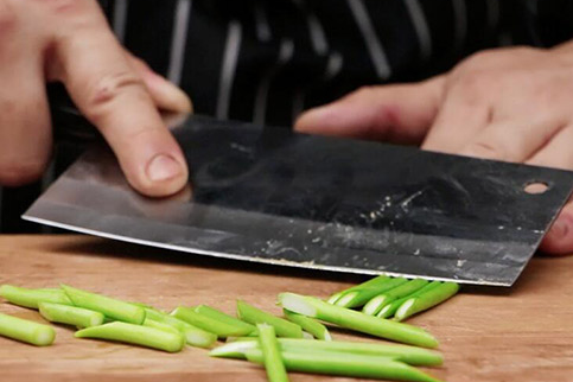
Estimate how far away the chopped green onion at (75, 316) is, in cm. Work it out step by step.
Edges: (38, 307), (104, 322)
Actual size: about 2.3 cm
Size in the image = sqrt((104 - 38)^2 + (322 - 307)^2) = 68 px
Focal length: about 2250 px
Distance = focal length * actual size / size in the image = 2250 * 2.3 / 68 = 76.1 cm
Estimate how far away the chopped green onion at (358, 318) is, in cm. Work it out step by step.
Edges: (277, 298), (439, 345)
Actual size: about 5.7 cm
Size in the image = sqrt((439 - 277)^2 + (345 - 298)^2) = 169 px
Distance = focal length * actual size / size in the image = 2250 * 5.7 / 169 = 75.9 cm
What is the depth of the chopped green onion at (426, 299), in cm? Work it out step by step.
Edges: (393, 318), (459, 285)
Actual size: about 2.6 cm
Size in the image = sqrt((459 - 393)^2 + (318 - 285)^2) = 74 px
Distance = focal length * actual size / size in the image = 2250 * 2.6 / 74 = 79.1 cm
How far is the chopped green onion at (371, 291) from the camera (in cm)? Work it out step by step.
Edges: (336, 305), (403, 278)
Actual size: about 2.5 cm
Size in the image = sqrt((403 - 336)^2 + (305 - 278)^2) = 72 px
Distance = focal length * actual size / size in the image = 2250 * 2.5 / 72 = 78.1 cm
